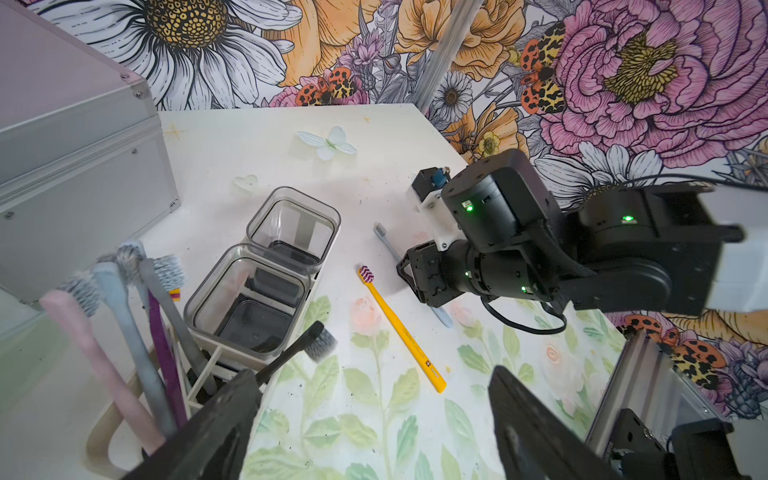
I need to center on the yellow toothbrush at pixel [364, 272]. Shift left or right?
Left
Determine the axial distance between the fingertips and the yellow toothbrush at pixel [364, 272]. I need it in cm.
25.3 cm
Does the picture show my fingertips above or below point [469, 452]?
Above
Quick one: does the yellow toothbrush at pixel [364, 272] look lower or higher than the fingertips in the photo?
Higher
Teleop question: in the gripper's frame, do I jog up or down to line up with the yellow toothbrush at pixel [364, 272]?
Down
